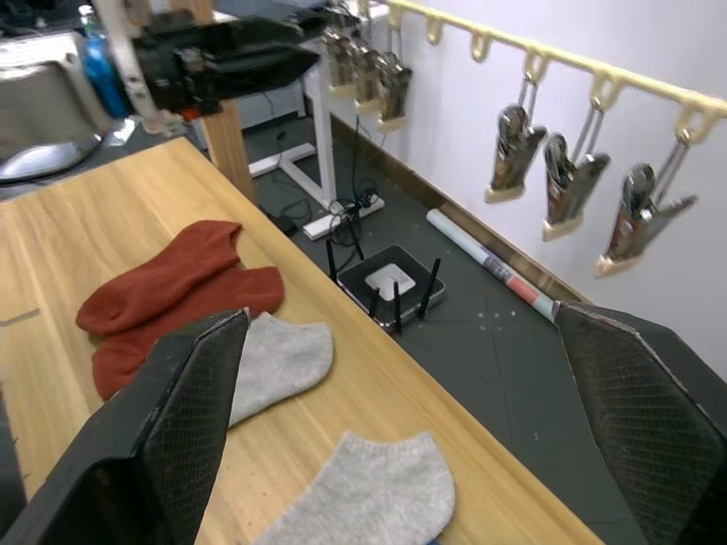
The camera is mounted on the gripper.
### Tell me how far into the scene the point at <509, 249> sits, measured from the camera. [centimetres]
Close to 124.8 centimetres.

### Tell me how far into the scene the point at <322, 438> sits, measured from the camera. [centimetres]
Close to 33.1 centimetres.

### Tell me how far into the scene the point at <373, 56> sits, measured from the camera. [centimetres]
Close to 29.4 centimetres.

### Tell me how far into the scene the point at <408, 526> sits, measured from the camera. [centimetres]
Close to 27.7 centimetres.

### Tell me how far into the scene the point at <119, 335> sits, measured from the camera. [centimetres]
Close to 39.5 centimetres.

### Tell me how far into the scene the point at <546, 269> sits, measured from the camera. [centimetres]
Close to 117.0 centimetres.

